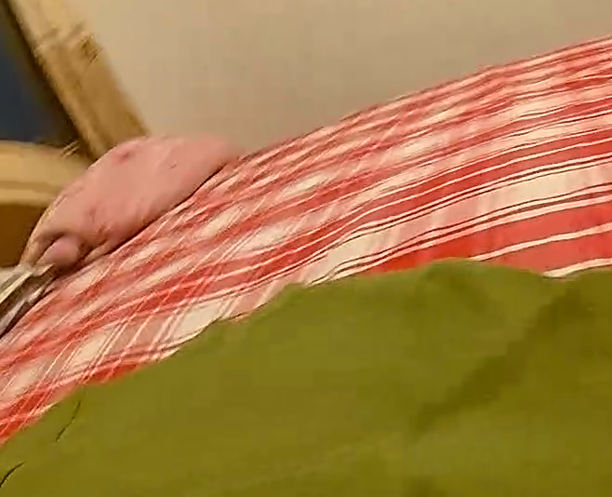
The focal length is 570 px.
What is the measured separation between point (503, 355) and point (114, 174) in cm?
135.6

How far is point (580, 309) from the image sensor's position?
0.225 metres

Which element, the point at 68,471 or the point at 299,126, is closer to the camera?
the point at 68,471

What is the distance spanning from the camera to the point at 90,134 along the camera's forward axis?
1830mm

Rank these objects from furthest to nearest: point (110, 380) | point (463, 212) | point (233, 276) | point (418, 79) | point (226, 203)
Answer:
point (418, 79) → point (226, 203) → point (233, 276) → point (110, 380) → point (463, 212)

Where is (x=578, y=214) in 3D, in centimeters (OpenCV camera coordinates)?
(17.7, -2.8, 34.7)

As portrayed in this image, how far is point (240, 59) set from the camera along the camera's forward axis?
211.8 centimetres

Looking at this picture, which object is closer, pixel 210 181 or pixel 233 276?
pixel 233 276

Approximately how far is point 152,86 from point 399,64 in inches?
37.35

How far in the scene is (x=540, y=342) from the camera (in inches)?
8.82

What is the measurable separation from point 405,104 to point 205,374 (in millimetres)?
906

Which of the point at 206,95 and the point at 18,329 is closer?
the point at 18,329

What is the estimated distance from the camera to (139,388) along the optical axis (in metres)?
0.437

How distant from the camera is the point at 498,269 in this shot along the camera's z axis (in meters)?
0.298

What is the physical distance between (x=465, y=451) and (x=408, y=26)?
1.993 meters

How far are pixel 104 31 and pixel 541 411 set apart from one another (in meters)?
2.279

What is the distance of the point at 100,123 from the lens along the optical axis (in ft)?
6.103

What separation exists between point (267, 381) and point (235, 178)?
0.949m

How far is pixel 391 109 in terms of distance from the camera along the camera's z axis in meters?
1.197

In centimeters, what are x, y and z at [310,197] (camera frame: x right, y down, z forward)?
(0.4, -6.5, 73.4)

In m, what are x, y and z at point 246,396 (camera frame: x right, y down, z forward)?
(-0.036, 0.085, 0.328)

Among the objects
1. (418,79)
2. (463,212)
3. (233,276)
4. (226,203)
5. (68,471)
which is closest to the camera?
(68,471)

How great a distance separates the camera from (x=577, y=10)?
5.800 ft
